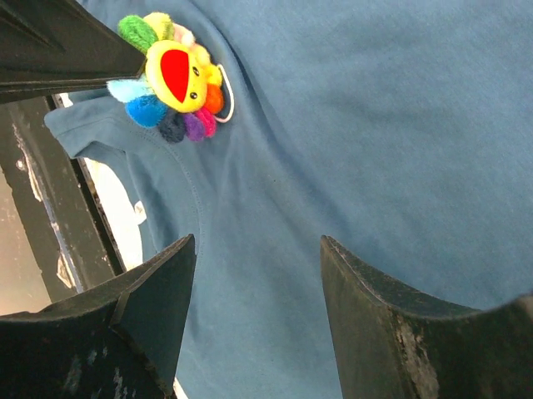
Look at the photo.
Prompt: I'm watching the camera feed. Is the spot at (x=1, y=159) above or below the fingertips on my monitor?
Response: The spot at (x=1, y=159) appears above the fingertips in the 2D image.

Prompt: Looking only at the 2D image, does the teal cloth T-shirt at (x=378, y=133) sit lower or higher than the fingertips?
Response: The teal cloth T-shirt at (x=378, y=133) is higher in the 2D image.

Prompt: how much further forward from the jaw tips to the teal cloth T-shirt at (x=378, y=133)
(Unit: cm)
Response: It's 5.0 centimeters.

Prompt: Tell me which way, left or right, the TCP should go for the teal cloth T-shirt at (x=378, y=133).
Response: Going by the photo, right.

